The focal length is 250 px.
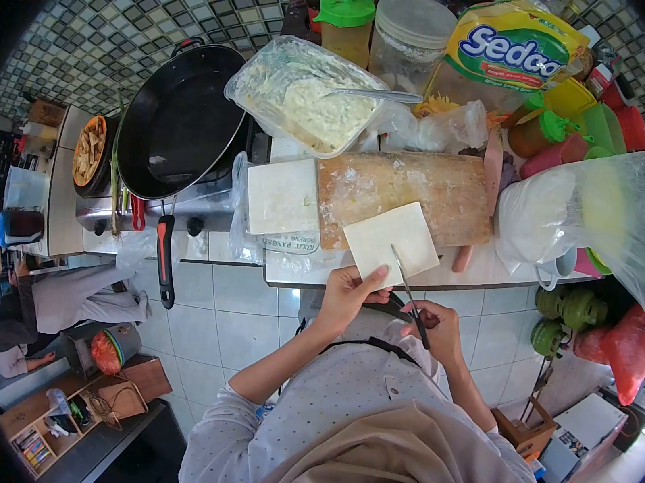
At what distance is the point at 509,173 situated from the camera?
0.31 meters

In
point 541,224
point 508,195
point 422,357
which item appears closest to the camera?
point 541,224

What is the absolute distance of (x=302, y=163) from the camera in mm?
343

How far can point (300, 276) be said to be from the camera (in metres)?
0.39

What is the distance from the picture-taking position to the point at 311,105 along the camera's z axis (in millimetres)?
260

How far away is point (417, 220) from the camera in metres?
0.31

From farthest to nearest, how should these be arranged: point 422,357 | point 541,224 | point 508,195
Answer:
point 422,357
point 508,195
point 541,224

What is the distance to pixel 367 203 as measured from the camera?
32.2cm

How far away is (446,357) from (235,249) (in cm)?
39.1

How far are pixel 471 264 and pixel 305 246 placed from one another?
28.0 centimetres

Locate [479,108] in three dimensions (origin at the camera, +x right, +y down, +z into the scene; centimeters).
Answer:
(19.4, -17.2, 23.3)

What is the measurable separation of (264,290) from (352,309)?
1.11 metres

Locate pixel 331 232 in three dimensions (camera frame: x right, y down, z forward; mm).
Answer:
(12, -12, 327)

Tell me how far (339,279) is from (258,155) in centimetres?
30.9

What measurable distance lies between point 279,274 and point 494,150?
0.41 meters

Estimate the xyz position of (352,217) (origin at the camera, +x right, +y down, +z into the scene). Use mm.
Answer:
(39, -32, 324)

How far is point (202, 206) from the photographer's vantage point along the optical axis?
0.49 meters

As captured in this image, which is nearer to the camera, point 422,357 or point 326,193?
point 326,193

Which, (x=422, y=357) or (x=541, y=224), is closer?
(x=541, y=224)

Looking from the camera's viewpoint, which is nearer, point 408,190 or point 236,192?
point 408,190

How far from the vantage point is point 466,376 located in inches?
10.84

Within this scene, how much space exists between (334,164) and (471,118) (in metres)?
0.19

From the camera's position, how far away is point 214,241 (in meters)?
0.61
